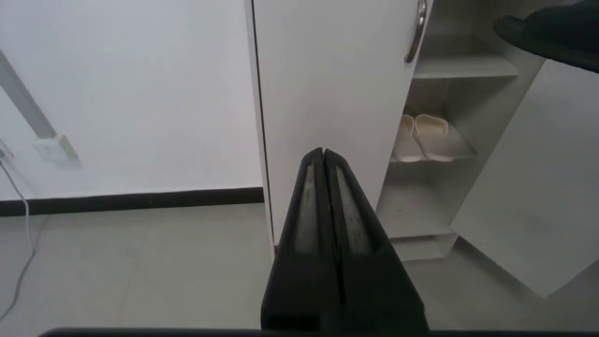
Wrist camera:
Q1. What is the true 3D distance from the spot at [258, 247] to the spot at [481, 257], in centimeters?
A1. 73.9 cm

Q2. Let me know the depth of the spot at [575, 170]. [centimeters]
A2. 59.5 cm

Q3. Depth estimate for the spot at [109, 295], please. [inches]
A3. 35.6 in

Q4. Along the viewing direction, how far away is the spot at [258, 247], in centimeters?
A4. 101.4 cm

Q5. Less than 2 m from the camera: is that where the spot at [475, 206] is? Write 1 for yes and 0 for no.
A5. 1

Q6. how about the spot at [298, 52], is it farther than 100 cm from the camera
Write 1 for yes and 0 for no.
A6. 0

